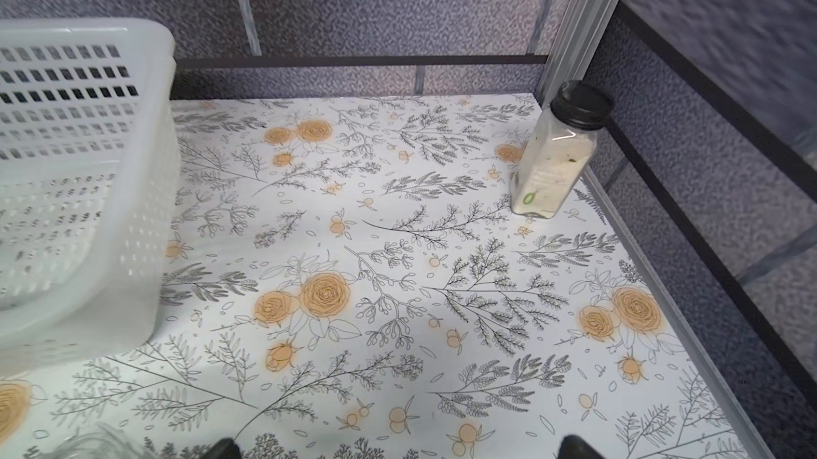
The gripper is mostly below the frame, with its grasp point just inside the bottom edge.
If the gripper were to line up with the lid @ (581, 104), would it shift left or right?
Right, that's it.
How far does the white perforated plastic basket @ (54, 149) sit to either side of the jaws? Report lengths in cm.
Estimate: 31.4 centimetres to the left.
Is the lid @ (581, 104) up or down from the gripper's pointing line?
Shift up.
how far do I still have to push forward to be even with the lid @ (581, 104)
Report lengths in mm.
About 210 millimetres, forward only.
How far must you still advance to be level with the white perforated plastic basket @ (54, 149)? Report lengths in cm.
24.6 centimetres forward.
